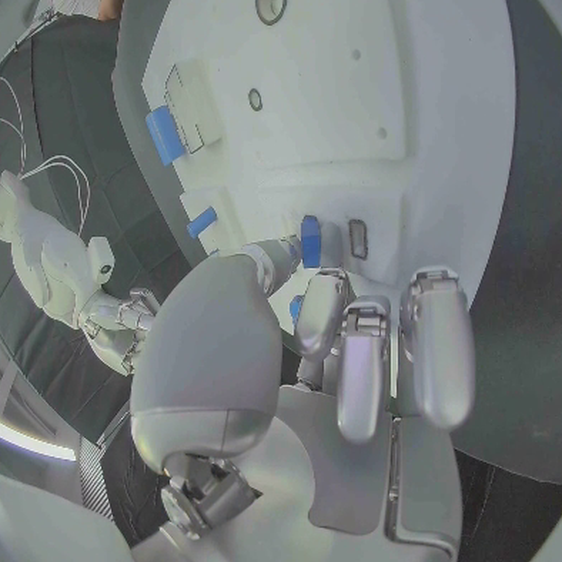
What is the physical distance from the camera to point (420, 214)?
84 mm

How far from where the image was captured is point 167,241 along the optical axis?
1.044 m

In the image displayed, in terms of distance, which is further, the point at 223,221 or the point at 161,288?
the point at 161,288

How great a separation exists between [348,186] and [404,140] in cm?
4.1

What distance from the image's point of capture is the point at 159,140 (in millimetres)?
192

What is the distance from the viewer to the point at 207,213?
0.221 meters

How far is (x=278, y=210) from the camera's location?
0.519 ft

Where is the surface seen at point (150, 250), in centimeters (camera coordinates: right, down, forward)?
(-75.4, -14.1, 96.7)

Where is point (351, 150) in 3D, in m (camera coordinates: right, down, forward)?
(0.036, -0.054, 0.086)

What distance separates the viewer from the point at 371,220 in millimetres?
102

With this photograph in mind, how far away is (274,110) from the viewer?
0.102 meters

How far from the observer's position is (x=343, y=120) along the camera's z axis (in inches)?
3.15

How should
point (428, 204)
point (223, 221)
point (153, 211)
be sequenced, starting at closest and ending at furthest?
point (428, 204)
point (223, 221)
point (153, 211)

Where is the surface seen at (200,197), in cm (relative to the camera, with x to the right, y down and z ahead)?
(-11.0, -9.1, 24.2)

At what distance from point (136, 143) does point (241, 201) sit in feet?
1.594

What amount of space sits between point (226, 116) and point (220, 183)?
0.073m

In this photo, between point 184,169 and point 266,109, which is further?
point 184,169

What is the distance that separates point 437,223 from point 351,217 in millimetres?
50

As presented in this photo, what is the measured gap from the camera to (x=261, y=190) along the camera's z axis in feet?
0.532

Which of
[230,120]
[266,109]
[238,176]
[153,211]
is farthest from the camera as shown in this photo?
[153,211]

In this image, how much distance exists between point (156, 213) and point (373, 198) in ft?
3.782

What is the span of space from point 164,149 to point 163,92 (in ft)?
0.205

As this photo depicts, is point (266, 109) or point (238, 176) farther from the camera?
point (238, 176)
